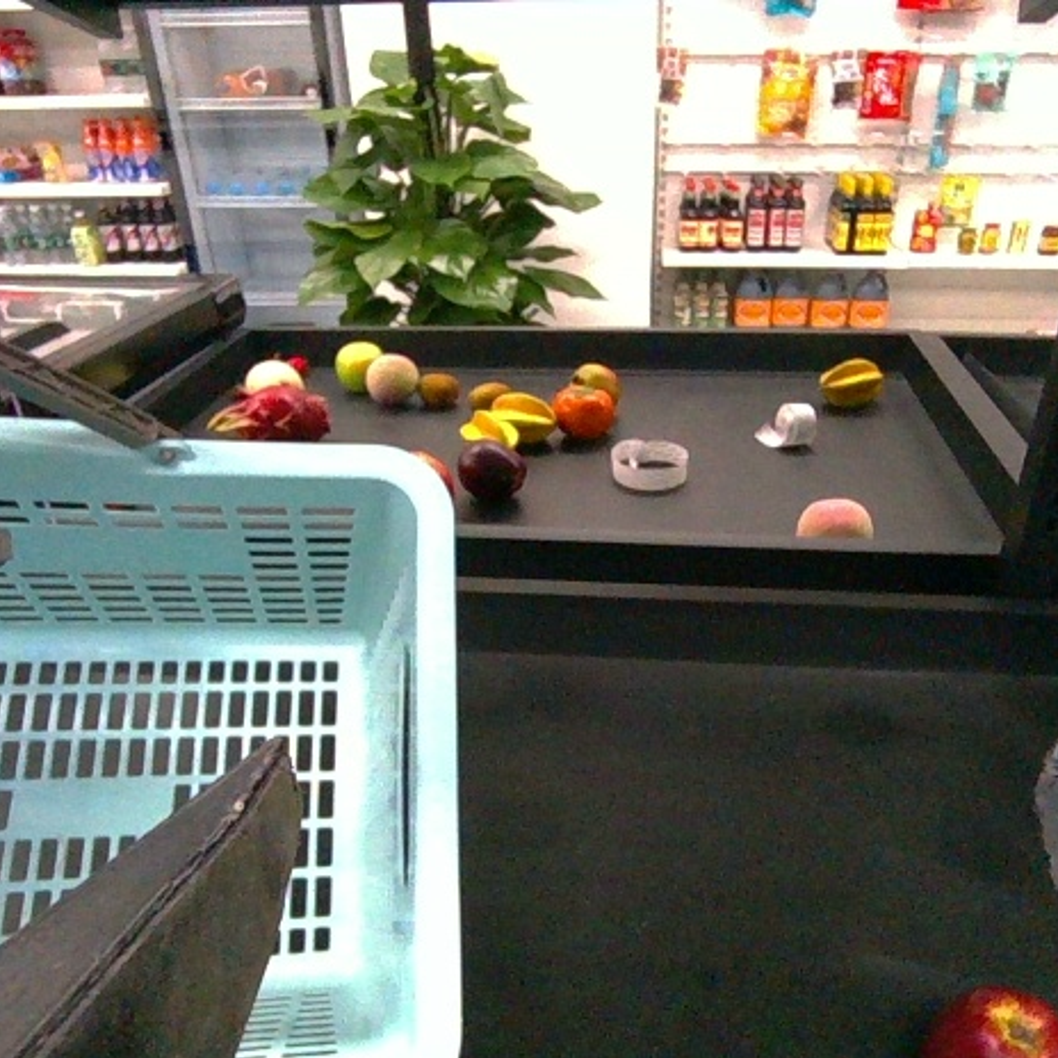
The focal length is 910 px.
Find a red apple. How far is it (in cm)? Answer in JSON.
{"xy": [1004, 1047], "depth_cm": 44.7}
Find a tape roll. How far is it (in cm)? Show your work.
Position in the image: (646, 468)
Edges: (609, 466), (687, 466)
Size in pixels = 687 - 609 = 78 px
Physical size ~ 9.7 cm
Distance = focal length * physical size / size in pixels = 910 * 9.7 / 78 = 113.2 cm
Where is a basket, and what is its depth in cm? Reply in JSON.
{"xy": [142, 662], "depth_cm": 53.2}
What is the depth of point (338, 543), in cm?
46.3
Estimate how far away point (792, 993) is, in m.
0.55
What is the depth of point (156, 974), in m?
0.07
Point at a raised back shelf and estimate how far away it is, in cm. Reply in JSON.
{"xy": [710, 489], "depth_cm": 111.5}
